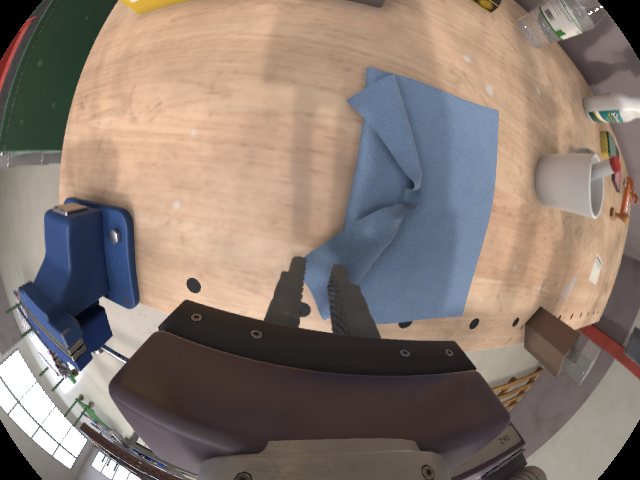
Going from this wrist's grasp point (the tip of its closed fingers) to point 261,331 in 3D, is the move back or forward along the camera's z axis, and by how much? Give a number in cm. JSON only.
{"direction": "back", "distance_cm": 11.9}

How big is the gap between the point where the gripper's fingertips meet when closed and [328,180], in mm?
81

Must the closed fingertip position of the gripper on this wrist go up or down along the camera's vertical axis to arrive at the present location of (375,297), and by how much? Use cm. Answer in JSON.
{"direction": "down", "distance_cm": 3.2}

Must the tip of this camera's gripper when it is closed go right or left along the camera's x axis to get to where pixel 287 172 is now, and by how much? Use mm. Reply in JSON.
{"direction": "left", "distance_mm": 26}

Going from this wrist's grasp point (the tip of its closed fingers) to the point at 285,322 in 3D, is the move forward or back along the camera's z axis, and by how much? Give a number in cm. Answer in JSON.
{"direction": "back", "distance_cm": 9.5}

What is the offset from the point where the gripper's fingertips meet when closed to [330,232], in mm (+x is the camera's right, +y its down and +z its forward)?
(12, -35, 17)

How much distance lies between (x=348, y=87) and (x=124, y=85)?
0.876ft

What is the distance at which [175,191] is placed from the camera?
0.183m

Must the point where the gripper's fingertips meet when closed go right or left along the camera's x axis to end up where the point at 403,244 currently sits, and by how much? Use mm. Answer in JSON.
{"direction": "right", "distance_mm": 84}

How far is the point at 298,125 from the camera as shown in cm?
17.5

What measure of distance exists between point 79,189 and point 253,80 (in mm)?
282

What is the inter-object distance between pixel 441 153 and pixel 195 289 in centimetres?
29.1

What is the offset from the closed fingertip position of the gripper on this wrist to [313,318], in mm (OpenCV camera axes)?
(-4, 54, 39)

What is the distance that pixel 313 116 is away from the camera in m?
0.174

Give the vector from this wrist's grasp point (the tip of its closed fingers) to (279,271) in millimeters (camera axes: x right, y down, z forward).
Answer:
(-36, 2, 24)

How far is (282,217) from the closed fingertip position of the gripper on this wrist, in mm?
58

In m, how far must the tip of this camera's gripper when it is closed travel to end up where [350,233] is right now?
0.046

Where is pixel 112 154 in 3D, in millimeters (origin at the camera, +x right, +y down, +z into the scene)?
(-245, -101, 164)

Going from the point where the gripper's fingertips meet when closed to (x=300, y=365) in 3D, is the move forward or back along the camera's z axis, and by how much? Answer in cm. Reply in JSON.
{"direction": "back", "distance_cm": 12.9}

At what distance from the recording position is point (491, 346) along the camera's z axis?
261 mm
